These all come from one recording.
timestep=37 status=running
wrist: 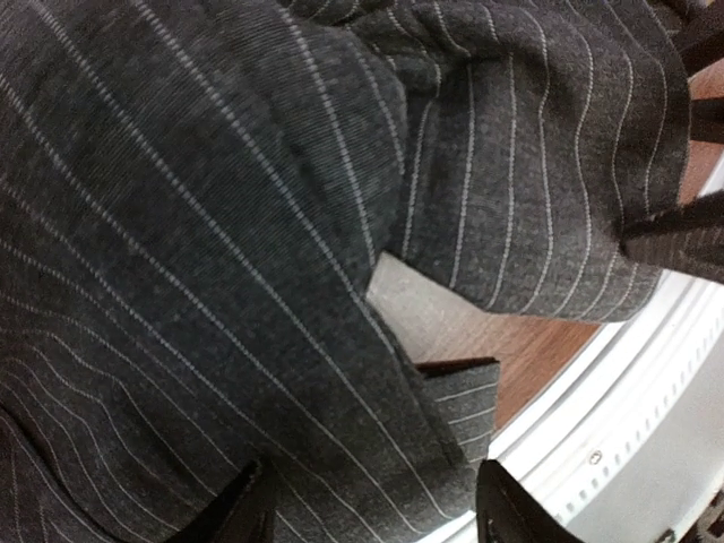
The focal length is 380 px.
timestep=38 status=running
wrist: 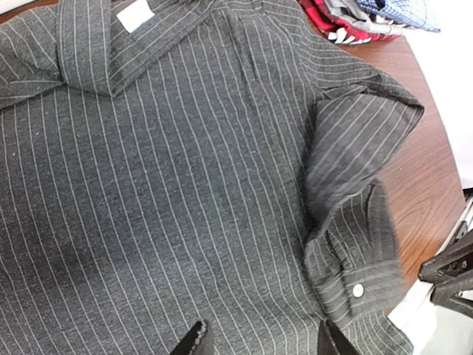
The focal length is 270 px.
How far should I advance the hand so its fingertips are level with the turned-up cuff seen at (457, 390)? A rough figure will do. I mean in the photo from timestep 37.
5 cm

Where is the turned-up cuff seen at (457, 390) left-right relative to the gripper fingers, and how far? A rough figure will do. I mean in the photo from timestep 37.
right by 3 cm

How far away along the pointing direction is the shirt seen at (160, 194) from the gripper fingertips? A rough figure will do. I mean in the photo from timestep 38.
11 cm

